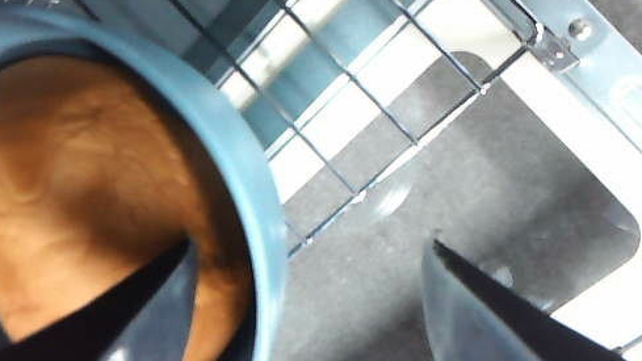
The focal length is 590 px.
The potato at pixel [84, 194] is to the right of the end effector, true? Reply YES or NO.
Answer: NO
